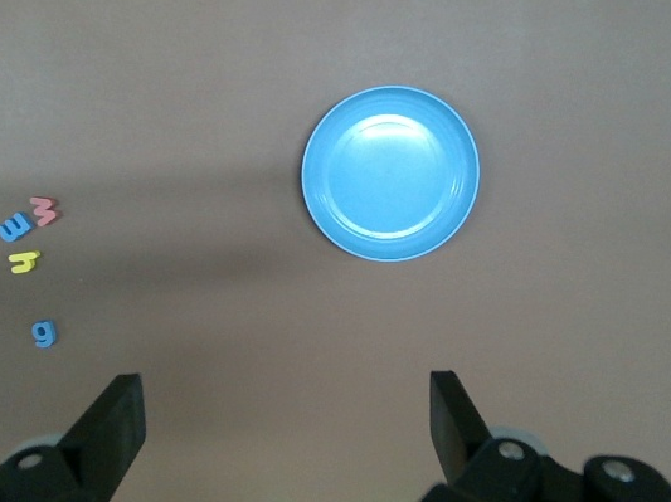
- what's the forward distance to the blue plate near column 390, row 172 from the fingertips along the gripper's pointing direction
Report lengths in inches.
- ~15.9 inches
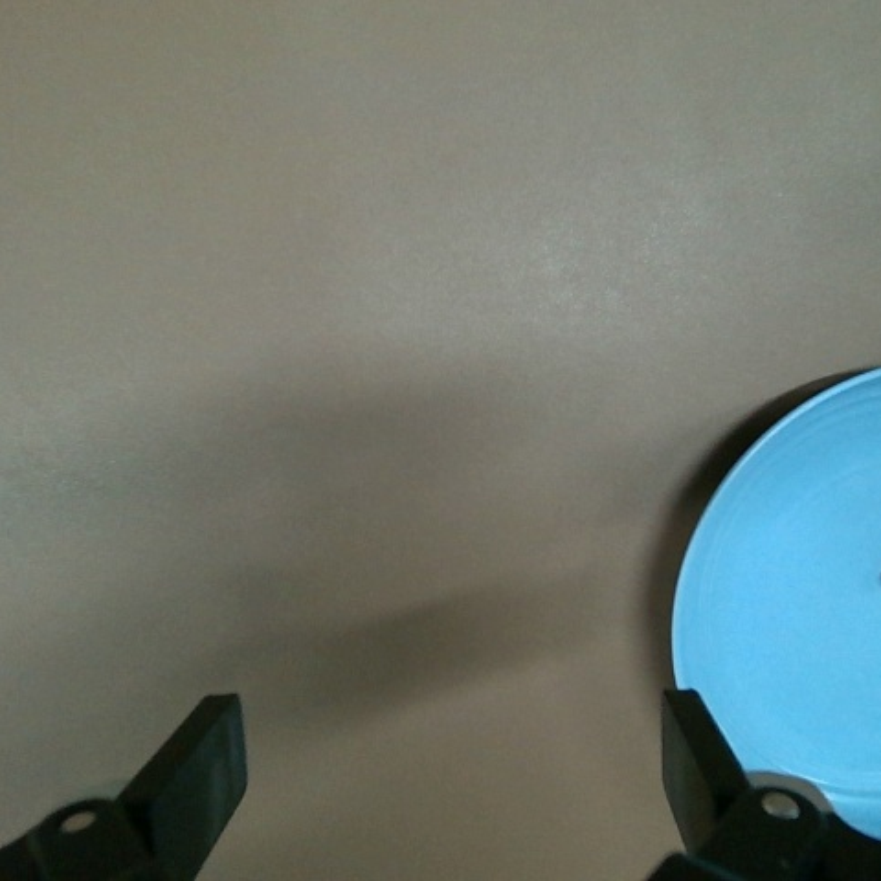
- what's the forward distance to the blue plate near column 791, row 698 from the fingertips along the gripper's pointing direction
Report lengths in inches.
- ~4.6 inches
